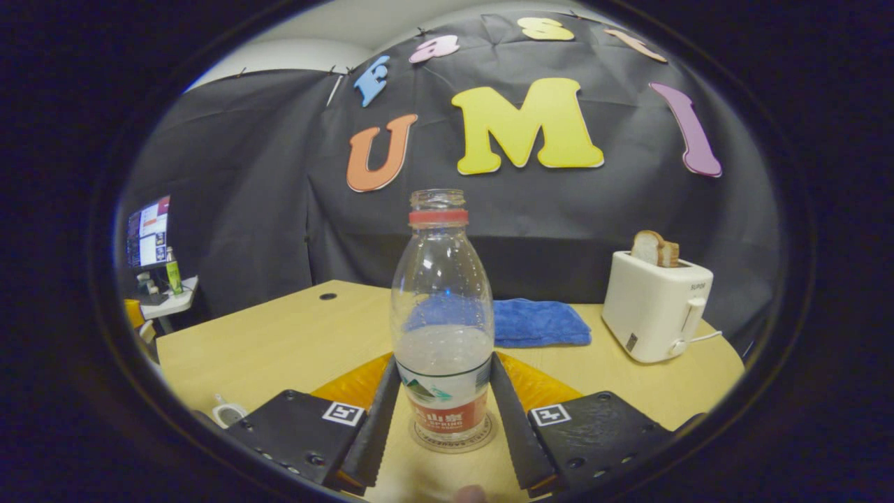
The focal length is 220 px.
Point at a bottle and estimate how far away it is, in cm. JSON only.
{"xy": [442, 299], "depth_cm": 9.8}
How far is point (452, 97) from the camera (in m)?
0.52
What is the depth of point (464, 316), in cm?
10.1
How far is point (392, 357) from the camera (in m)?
0.12
